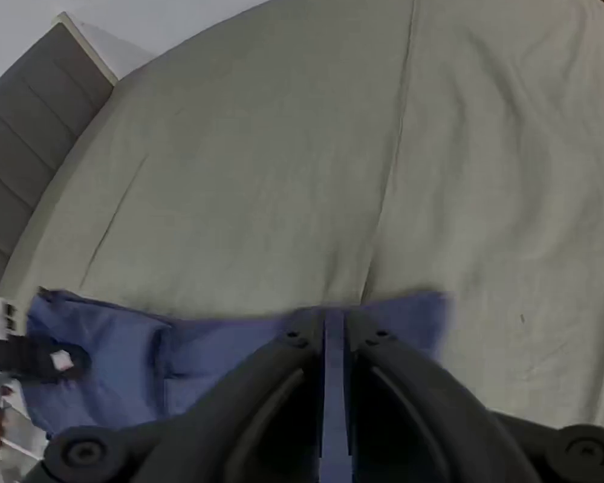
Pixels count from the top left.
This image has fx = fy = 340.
Q1. What is the Euclidean distance between pixel (587, 344) and pixel (194, 143)? (in inches) A rough figure will do. Digits only.
A1. 24

Q2. Am I right that pixel (499, 233) is closer to the camera than pixel (194, 143), or not?
A2. yes

Q3. depth from camera for pixel (424, 192)
(in inches) A rough figure will do. Digits only.
A3. 13

Q4. How far into the scene is pixel (587, 344), counting from the camera? (in inches) A rough figure will do. Digits only.
A4. 8

Q5. Find the depth of pixel (370, 368). (in inches) A rough figure will do. Digits only.
A5. 3

Q6. Give me the depth of pixel (318, 207). (in inches) A rough figure will do. Digits only.
A6. 15

Q7. How far into the scene is pixel (450, 117), counting from the camera? (in inches) A rough figure will do. Digits only.
A7. 14

